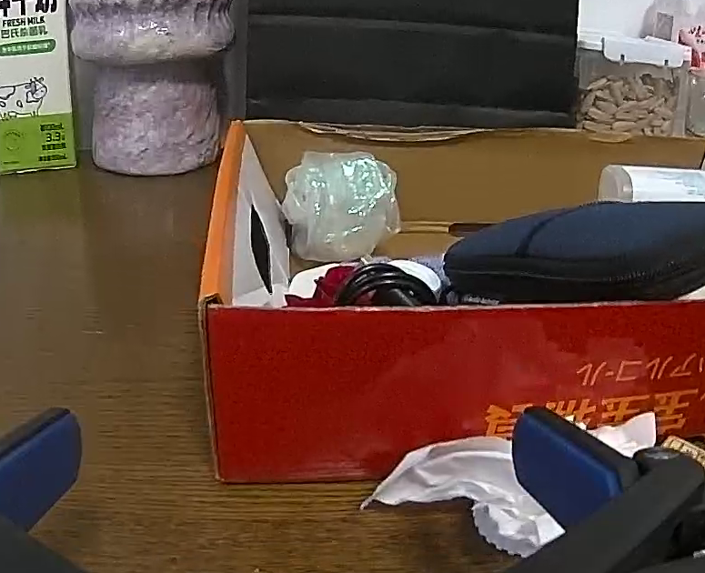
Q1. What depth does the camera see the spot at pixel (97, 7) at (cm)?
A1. Around 45.5 centimetres.

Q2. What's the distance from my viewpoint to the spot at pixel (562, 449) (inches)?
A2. Around 4.8 inches.

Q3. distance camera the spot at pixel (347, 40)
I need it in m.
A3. Around 0.489 metres.

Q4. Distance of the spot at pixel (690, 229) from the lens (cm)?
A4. Around 20.9 centimetres.

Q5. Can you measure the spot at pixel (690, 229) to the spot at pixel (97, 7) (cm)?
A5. Around 43.6 centimetres.

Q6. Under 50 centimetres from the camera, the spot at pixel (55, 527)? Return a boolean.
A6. True

